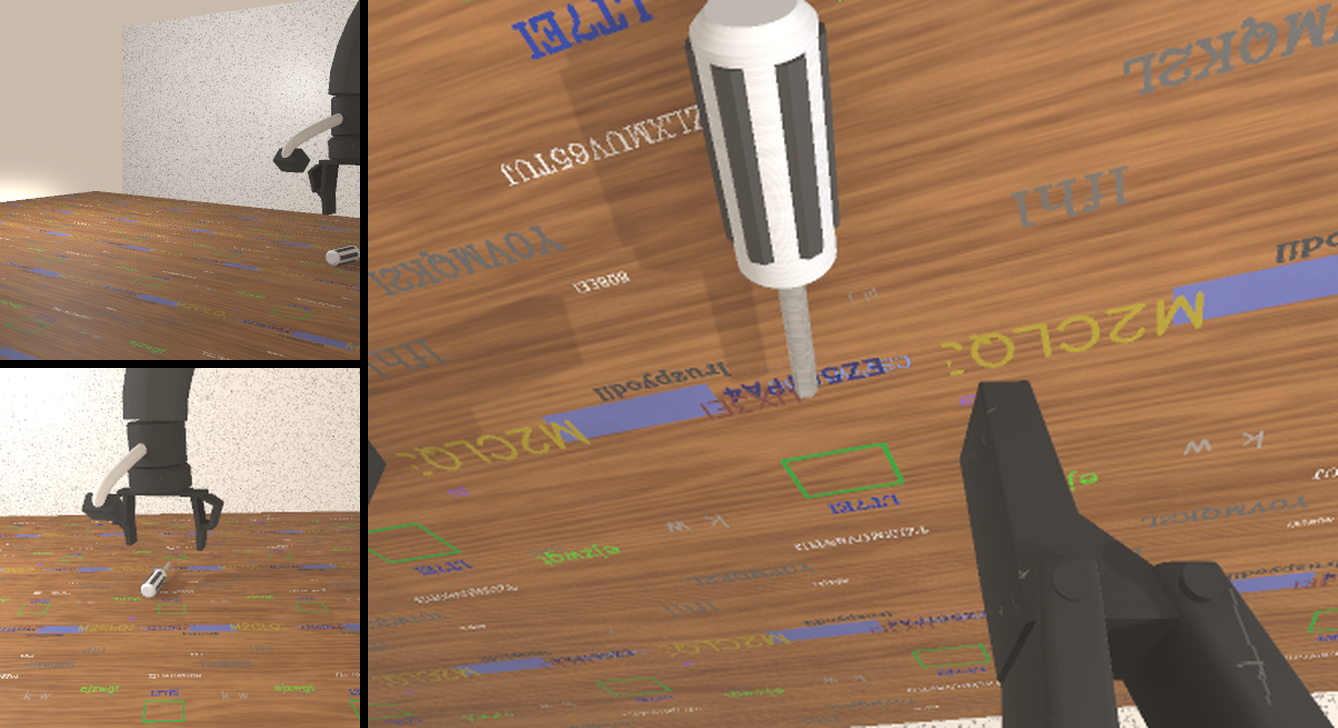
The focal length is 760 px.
A string stretched from the screwdriver @ (770, 147) to the point at (849, 723) would measure 42 cm.
A straight line from the point at (674, 695) to the point at (628, 215) would be 34 cm long.
The distance between the lens and the screwdriver @ (770, 147) is 13 cm.
In camera coordinates, the point at (674, 695) has a depth of 42 cm.
The Euclidean distance from the point at (898, 641) to the point at (482, 466) measures 21 cm.
